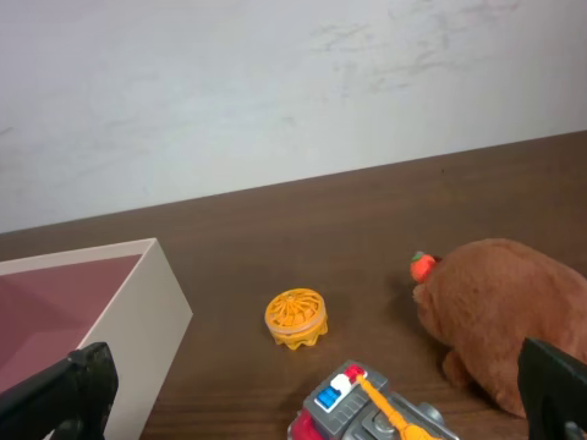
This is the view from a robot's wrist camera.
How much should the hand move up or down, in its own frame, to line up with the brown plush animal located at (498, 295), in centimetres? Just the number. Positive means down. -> 6.5
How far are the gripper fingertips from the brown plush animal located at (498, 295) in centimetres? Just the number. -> 17.7
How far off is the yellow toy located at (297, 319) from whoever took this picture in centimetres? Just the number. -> 32.2
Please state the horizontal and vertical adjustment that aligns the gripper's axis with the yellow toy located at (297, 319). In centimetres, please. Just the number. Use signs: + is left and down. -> [0.8, 13.7]
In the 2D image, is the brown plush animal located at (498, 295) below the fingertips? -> no
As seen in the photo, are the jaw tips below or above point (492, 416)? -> above
